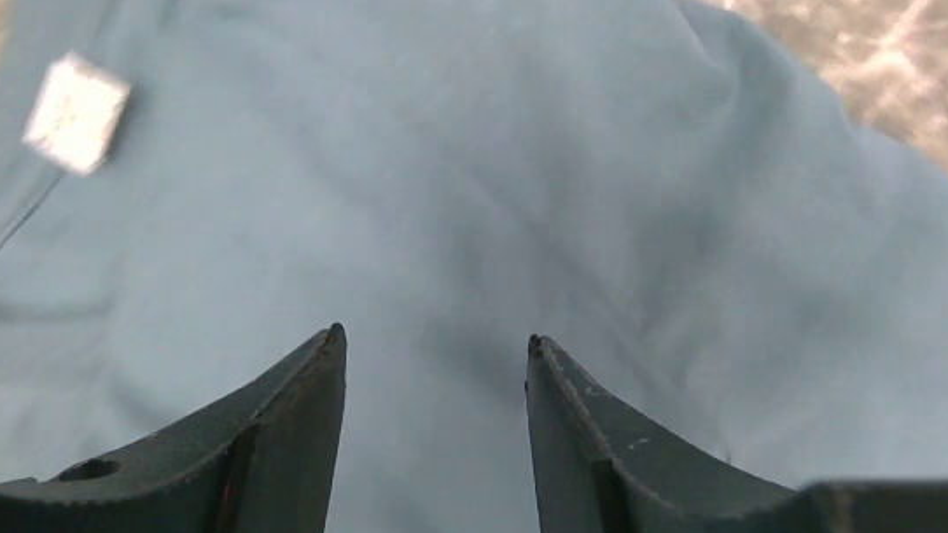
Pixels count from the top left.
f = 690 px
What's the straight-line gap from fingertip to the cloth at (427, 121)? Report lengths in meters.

0.087 meters

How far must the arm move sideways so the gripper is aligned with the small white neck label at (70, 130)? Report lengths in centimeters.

left 10.4 centimeters

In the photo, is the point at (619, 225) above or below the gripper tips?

above

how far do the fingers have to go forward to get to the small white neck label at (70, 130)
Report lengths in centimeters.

6.7 centimeters

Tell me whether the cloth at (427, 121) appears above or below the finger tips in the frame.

above

